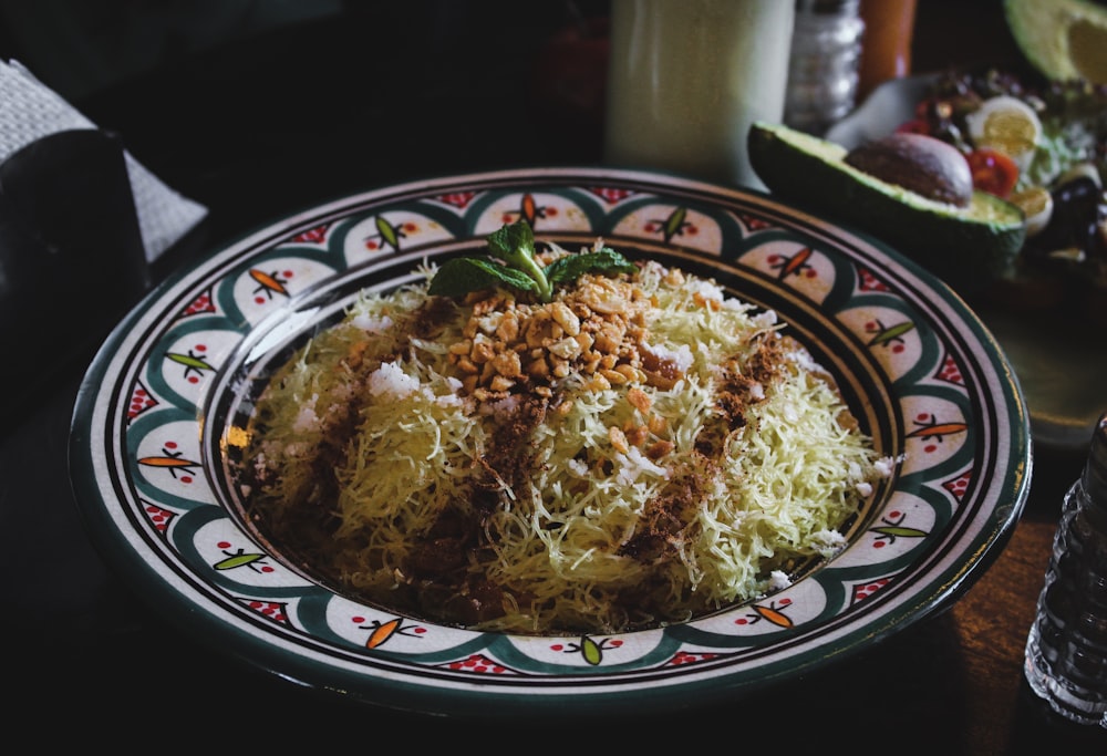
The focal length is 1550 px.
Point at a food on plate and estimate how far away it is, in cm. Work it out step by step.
Position in the image: (554, 447)
Edges: (252, 443), (890, 461)
Apparent size = sqrt((890 - 252)^2 + (461 - 443)^2) = 638 px
True size: about 19.0 cm
Depth = focal length * true size / apparent size = 1550 * 19.0 / 638 = 46.2 cm
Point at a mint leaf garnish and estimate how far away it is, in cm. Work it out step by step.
Position in the image: (520, 267)
Edges: (434, 276), (631, 262)
Apparent size = sqrt((631 - 434)^2 + (276 - 262)^2) = 197 px
True size: about 6.2 cm
Depth = focal length * true size / apparent size = 1550 * 6.2 / 197 = 48.8 cm
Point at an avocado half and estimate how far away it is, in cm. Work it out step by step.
Position in the image: (891, 207)
Edges: (749, 147), (1013, 260)
Apparent size = sqrt((1013 - 749)^2 + (260 - 147)^2) = 287 px
True size: about 10.3 cm
Depth = focal length * true size / apparent size = 1550 * 10.3 / 287 = 55.6 cm
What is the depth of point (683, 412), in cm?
46.4
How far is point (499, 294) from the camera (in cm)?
48.5
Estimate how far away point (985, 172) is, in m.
0.625
